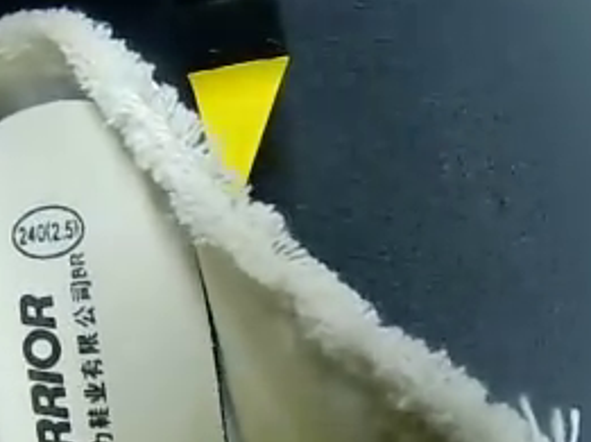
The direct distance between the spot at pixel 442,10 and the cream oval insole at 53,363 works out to 16.0 centimetres.
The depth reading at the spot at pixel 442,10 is 15.2 centimetres.
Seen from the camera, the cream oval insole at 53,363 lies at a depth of 8.5 centimetres.
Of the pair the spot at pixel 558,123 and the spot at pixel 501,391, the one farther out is the spot at pixel 558,123.
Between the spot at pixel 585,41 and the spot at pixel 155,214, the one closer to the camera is the spot at pixel 155,214.
